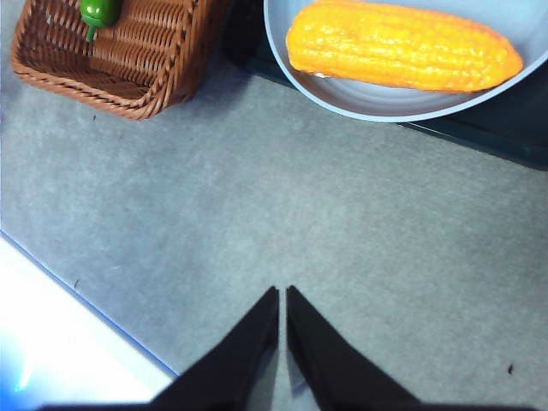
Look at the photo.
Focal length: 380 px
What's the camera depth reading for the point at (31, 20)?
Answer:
33.6 cm
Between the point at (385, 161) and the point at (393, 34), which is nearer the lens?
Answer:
the point at (393, 34)
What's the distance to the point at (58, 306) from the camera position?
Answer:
36.2 cm
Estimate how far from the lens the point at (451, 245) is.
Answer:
23.3 cm
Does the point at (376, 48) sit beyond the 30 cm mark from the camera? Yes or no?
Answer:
no
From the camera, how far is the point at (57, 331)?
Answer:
35.8 cm
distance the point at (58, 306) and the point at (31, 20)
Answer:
25.7 cm
